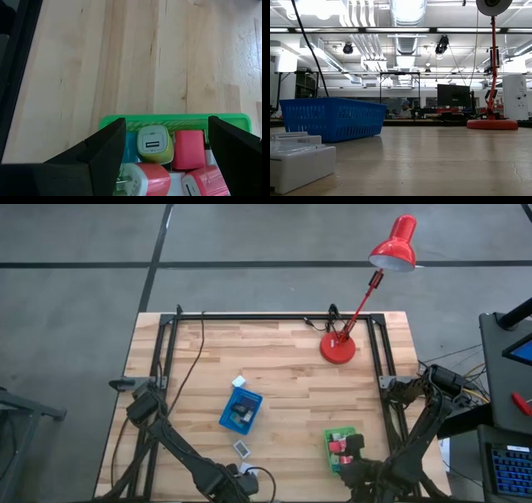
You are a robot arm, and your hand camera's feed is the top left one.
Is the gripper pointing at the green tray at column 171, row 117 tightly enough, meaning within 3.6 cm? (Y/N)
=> Y
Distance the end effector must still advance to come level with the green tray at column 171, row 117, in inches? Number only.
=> 2.0
